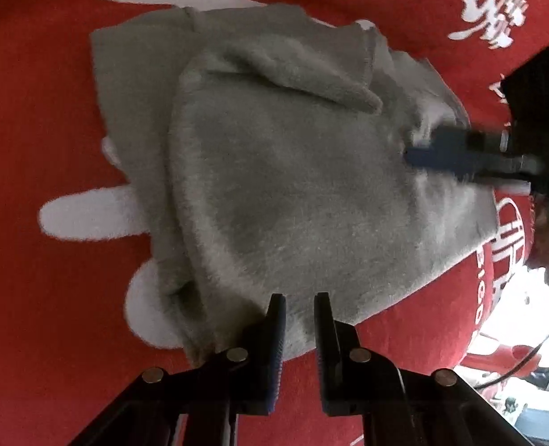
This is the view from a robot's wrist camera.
The estimated depth of the spot at pixel (x=125, y=139) from the camera is 13.7 cm.
Measured from the camera, the spot at pixel (x=156, y=250) is 13.7 cm away.
Seen from the camera, the spot at pixel (x=344, y=355) lies at a depth of 7.9 cm.
In this image, the depth of the spot at pixel (x=355, y=63) is roughly 17.5 cm.
Measured in 3D, the distance from the spot at pixel (x=355, y=63) to the spot at pixel (x=125, y=139) is 16.6 cm.
